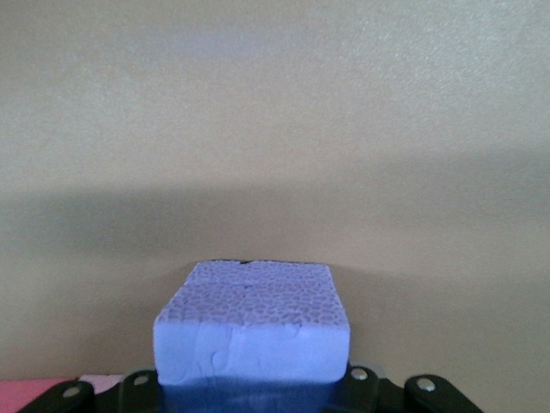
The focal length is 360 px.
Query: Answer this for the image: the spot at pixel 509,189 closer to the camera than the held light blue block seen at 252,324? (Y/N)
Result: N
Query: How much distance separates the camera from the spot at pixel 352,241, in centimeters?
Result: 15.6 centimeters
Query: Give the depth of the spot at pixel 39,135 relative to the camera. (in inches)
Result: 6.2 inches
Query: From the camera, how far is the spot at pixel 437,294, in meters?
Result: 0.158 meters
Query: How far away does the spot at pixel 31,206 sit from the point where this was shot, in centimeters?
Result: 16.5 centimeters
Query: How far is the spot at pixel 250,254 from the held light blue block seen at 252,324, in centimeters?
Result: 6.2 centimeters
